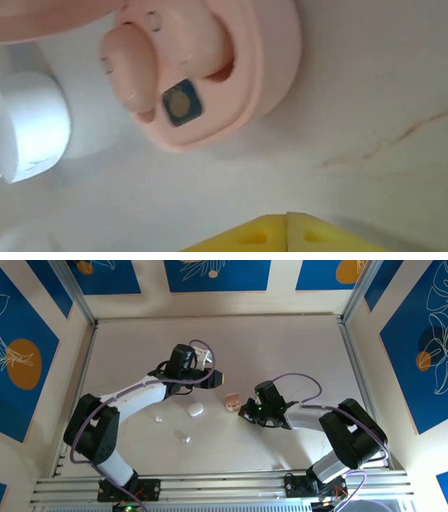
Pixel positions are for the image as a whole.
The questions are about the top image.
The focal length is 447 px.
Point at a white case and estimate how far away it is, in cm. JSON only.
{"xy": [26, 127], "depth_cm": 18.0}
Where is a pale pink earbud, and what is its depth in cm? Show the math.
Position in the image: (134, 65)
Opposite edges: (118, 26), (147, 113)
Size in pixels = sqrt((147 - 118)**2 + (113 - 26)**2) = 92 px
Actual size ~ 2.2 cm
Depth = focal length * actual size / size in pixels = 447 * 2.2 / 92 = 10.7 cm
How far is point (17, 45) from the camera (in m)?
0.225
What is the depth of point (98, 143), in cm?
18.3
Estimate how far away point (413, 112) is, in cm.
8.0
